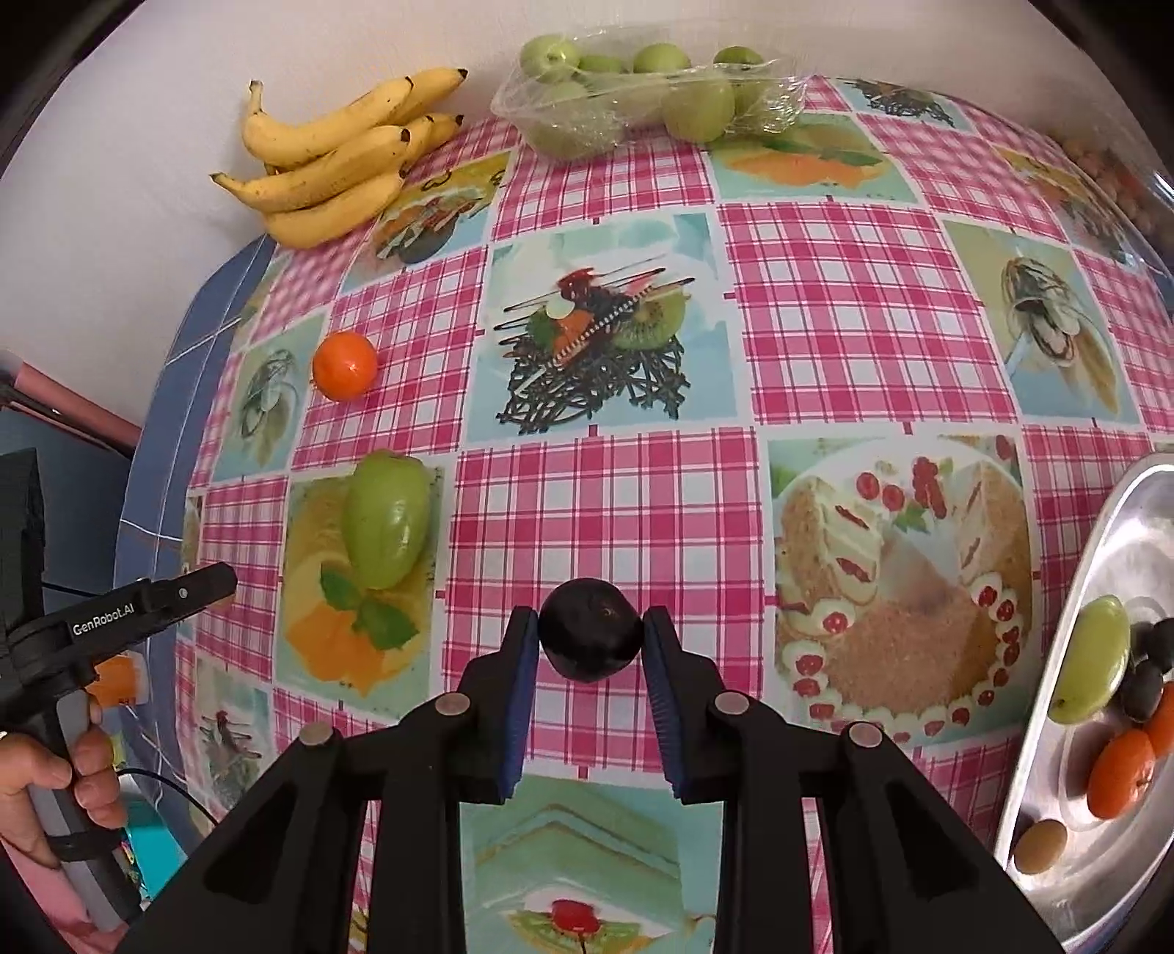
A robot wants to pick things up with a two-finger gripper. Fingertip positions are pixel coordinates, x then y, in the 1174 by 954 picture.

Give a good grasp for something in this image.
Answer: [[362, 611], [448, 433]]

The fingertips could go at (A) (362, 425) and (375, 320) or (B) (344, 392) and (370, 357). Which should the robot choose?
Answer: A

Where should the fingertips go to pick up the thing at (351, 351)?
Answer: [[328, 421], [387, 329]]

